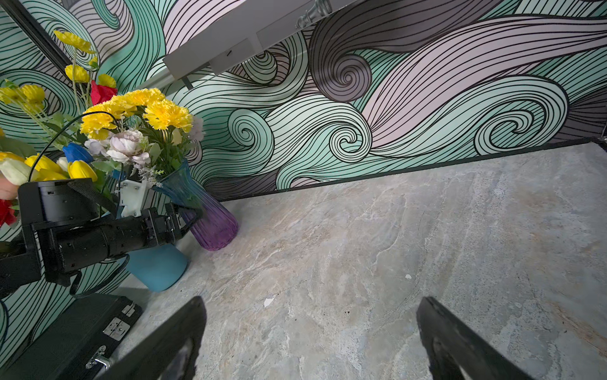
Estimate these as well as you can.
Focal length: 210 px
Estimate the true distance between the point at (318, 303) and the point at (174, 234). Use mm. Just about 291 mm.
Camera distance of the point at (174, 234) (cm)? 40.0 cm, roughly.
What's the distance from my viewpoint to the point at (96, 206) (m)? 0.334 m from the camera.
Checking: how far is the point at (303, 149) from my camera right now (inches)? It's roughly 24.2 in from the lens.
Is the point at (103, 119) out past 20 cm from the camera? Yes
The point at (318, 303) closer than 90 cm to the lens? Yes
